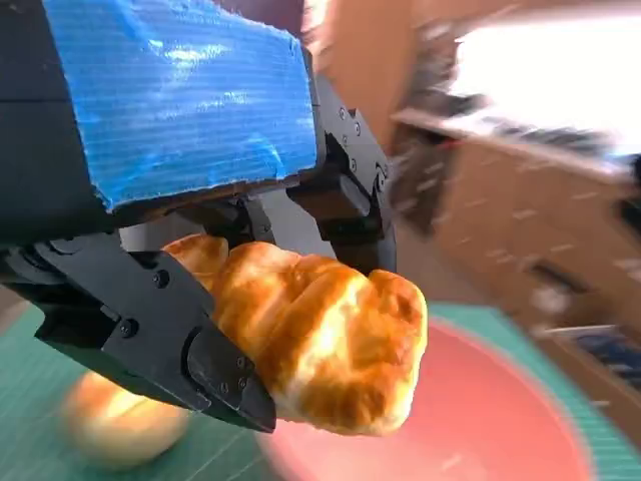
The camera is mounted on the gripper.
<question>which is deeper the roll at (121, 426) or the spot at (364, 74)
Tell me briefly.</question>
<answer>The spot at (364, 74), I'd say.</answer>
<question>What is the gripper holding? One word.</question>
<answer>Bread</answer>
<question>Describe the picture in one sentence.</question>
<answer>A black robot gripper with blue tape on it holds a golden-brown piece of bread near a pinkish-red round dish on a green surface, with a blurry room behind.</answer>
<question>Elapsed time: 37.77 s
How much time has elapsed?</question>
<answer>37.77 seconds have elapsed.</answer>
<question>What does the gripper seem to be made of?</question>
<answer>It seems to be made of black plastic or metal parts fastened with screws.</answer>
